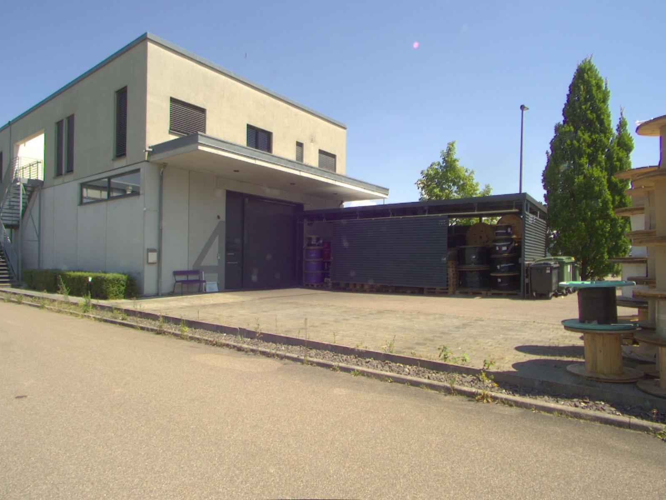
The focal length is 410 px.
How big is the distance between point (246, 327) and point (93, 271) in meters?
10.4

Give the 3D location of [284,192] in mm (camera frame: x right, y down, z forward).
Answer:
(-2440, -2716, 20217)

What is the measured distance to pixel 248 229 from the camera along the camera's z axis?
18.7 m

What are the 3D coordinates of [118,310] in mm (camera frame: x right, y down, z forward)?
(-5892, 1596, 10858)

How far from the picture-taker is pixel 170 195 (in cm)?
1519

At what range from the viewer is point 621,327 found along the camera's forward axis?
4998 millimetres

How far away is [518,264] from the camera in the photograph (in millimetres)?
16094

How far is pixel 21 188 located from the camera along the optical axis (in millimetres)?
22795

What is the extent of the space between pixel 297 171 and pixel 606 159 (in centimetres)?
1242

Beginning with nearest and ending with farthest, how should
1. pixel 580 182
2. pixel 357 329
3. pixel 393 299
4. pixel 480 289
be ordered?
pixel 357 329 < pixel 393 299 < pixel 480 289 < pixel 580 182

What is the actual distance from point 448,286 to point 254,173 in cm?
890

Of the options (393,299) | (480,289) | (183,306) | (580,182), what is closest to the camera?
(183,306)

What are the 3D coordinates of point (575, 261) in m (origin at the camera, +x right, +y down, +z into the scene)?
(8.97, 0.44, 15.68)

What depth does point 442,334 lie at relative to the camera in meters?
8.03

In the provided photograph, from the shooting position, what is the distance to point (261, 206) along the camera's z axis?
1945 cm

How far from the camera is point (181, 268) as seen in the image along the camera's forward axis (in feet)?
51.1

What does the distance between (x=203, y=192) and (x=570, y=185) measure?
15.2m

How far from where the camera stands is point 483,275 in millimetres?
16050

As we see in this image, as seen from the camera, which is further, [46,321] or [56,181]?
[56,181]

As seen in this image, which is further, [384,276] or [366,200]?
[366,200]

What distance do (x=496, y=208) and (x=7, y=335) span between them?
53.8 feet

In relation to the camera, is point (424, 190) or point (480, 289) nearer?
point (480, 289)

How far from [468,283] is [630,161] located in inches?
331
